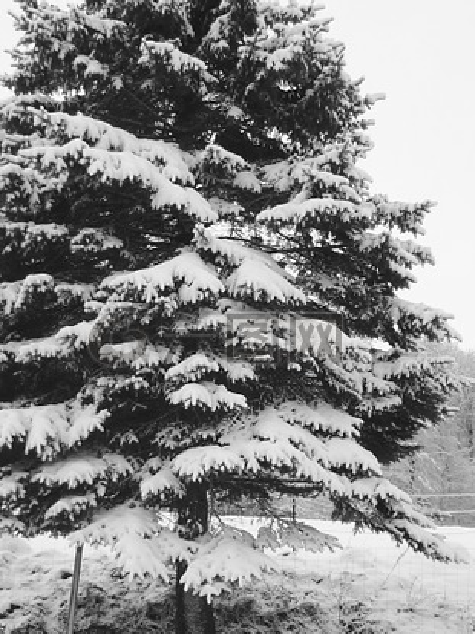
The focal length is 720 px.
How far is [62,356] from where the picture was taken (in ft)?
24.6

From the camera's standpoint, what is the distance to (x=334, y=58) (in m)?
8.48

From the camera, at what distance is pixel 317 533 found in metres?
7.76

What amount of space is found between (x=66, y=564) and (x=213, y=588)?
6232mm

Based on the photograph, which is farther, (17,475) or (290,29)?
(290,29)

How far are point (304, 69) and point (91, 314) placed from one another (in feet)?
12.1

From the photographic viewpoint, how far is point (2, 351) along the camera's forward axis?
7.46 m

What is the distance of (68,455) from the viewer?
285 inches

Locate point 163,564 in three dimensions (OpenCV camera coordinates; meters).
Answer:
(-0.67, 2.23, 6.38)

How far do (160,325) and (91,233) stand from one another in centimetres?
145

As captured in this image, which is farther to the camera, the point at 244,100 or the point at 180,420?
the point at 244,100

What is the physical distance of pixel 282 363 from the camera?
770cm

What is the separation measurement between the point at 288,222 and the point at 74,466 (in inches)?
135

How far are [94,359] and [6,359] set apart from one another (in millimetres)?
915

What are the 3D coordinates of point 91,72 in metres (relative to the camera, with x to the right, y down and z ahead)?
(-1.74, -2.90, 8.59)

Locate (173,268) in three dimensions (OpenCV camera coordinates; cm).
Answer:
(-63, -48, 715)

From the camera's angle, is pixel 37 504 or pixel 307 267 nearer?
pixel 37 504

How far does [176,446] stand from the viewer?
23.7 feet

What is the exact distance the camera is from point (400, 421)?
8.70 meters

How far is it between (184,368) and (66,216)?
2.74 metres

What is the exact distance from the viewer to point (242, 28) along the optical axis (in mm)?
8873
